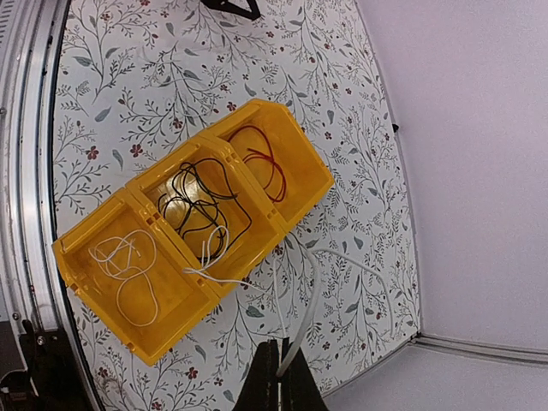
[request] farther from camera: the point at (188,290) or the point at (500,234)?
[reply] point at (500,234)
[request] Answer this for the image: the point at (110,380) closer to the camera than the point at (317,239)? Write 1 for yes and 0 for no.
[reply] 1
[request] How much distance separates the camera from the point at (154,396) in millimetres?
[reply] 331
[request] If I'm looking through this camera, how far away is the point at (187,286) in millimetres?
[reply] 379
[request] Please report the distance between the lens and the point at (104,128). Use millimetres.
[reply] 347
